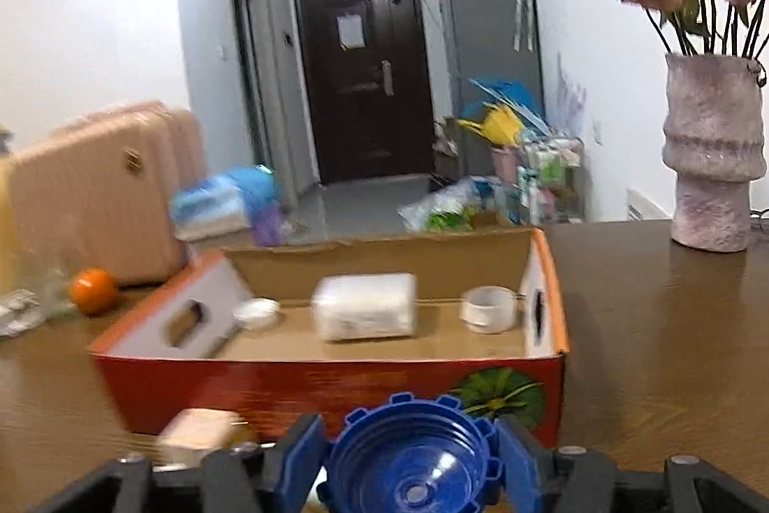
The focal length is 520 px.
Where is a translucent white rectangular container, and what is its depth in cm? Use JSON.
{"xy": [364, 306], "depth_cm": 44.1}
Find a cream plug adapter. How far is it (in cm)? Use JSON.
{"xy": [196, 432], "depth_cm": 30.2}
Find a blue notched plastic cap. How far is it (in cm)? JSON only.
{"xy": [416, 481], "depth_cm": 13.2}
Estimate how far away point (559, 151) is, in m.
1.966
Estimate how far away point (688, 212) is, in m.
0.567
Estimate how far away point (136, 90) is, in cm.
250.4
